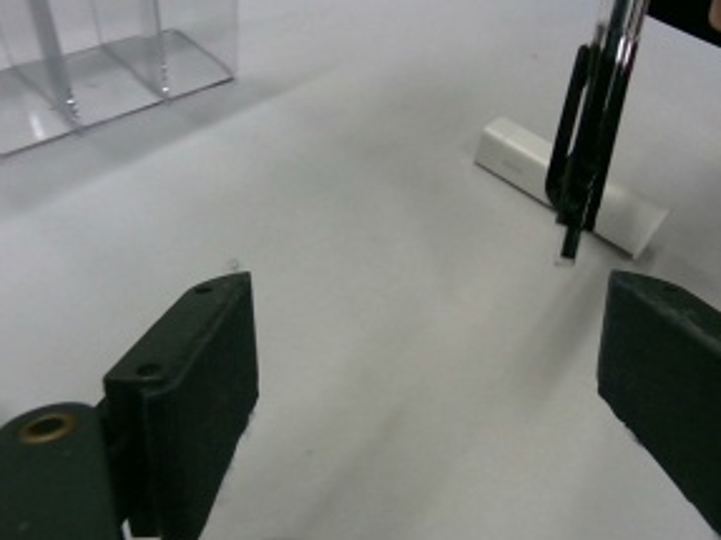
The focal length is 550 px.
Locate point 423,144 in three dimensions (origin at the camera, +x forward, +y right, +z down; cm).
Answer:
(27.2, 3.2, -6.3)

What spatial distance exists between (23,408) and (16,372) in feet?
0.041

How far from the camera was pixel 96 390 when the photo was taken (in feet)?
0.542

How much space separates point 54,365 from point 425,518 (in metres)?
0.120

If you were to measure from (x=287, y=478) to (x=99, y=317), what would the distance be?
3.21 inches

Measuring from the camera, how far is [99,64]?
0.727 feet

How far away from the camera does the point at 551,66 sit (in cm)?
35.1

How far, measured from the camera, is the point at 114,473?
6.2 centimetres

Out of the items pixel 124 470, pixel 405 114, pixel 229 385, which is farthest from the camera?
pixel 405 114

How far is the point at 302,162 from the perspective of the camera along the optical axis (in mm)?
249

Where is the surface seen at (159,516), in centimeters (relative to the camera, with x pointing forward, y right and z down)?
(6.9, -2.5, 3.1)

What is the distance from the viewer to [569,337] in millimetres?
206

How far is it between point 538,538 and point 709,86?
1.175 feet

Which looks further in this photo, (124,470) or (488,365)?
(488,365)

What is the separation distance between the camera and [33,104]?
213mm

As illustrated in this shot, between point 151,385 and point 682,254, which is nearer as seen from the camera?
point 151,385

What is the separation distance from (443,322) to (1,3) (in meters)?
0.184

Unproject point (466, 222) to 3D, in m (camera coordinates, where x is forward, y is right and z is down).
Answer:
(0.239, 0.047, -0.021)

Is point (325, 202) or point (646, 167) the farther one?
point (646, 167)

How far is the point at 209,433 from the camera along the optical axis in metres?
0.078

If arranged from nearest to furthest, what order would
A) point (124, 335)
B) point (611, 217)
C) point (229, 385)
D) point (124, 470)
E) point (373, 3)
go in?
point (124, 470) → point (229, 385) → point (124, 335) → point (611, 217) → point (373, 3)

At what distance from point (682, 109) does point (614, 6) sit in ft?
0.810

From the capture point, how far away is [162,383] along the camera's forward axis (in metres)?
0.066
